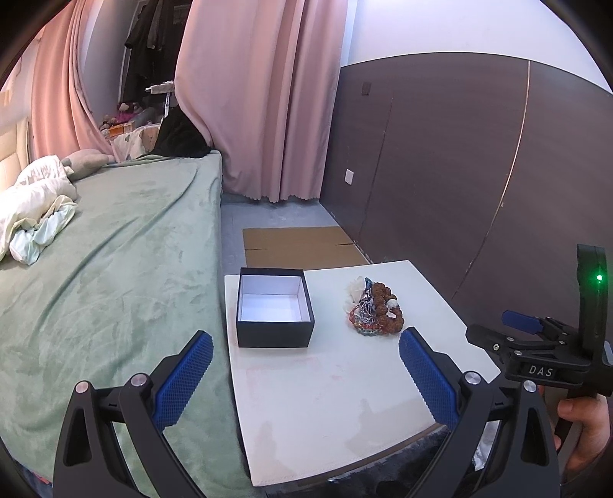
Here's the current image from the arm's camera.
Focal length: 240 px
which nearer pixel x=162, y=279 vs pixel x=200, y=158	pixel x=162, y=279
camera-to-pixel x=147, y=194 distance	74.0 cm
pixel x=197, y=432/pixel x=336, y=84 farther from lens	pixel x=336, y=84
sensor-to-pixel x=194, y=419 distance	21.7 cm
pixel x=281, y=132 z distance from camera	145.5 cm
